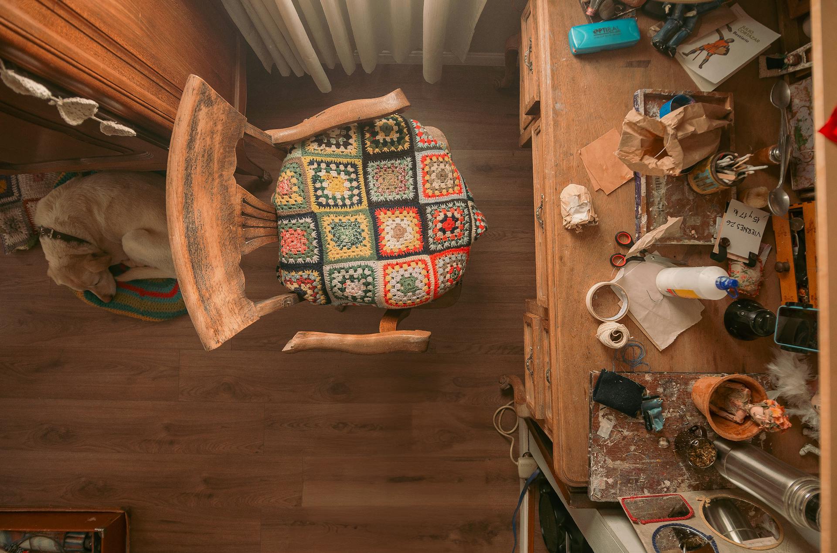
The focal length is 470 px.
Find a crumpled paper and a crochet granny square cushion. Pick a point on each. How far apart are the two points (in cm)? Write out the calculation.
Crumpled paper: pixel (671, 138), depth ~ 78.4 cm
Crochet granny square cushion: pixel (373, 216), depth ~ 102.5 cm
Difference in the image plane ~ 52.8 cm
Depth difference = 102.5 - 78.4 = 24.1 cm
Straight-line distance = sqrt(difference in the image plane**2 + depth difference**2) = sqrt(52.8**2 + 24.1**2) = 58.0 cm
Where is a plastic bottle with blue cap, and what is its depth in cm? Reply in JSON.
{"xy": [696, 282], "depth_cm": 79.4}
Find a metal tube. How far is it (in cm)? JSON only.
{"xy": [771, 481], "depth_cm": 79.5}
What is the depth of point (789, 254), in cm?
88.7
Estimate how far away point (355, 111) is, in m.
0.914
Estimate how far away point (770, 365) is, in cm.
90.4
